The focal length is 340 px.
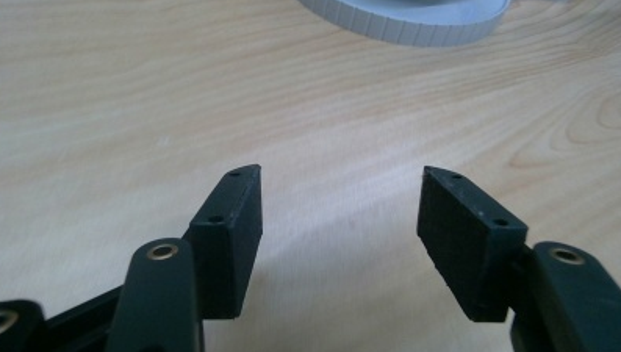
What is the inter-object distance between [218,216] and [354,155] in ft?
0.305

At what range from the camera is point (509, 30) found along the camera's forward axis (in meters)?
0.244

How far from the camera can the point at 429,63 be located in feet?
0.676

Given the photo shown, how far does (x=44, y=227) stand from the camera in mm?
117

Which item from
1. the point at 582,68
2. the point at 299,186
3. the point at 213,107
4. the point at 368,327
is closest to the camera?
the point at 368,327

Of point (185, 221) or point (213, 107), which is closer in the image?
point (185, 221)

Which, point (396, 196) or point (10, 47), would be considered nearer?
point (396, 196)

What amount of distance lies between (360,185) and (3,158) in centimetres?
14.2

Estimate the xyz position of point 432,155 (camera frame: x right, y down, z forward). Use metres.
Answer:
(0.058, -0.010, 0.161)

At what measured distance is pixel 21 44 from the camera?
16.9cm

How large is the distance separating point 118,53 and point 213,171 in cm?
9.3

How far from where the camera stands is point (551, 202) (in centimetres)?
15.3

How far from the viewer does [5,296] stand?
10.3cm

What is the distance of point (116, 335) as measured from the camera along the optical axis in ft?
0.155

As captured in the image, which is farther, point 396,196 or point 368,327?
point 396,196

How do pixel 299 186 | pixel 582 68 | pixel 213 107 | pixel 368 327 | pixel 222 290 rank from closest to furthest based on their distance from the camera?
1. pixel 222 290
2. pixel 368 327
3. pixel 299 186
4. pixel 213 107
5. pixel 582 68

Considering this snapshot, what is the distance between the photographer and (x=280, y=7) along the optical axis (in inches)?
8.77

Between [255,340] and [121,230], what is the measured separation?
0.200ft

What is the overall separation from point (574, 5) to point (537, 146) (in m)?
0.200

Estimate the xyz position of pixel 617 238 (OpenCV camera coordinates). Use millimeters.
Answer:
(131, 27, 146)

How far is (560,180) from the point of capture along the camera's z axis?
0.162m

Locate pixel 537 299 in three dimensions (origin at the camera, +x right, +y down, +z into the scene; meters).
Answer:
(0.041, 0.022, 0.061)

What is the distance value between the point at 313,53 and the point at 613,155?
16.9 centimetres
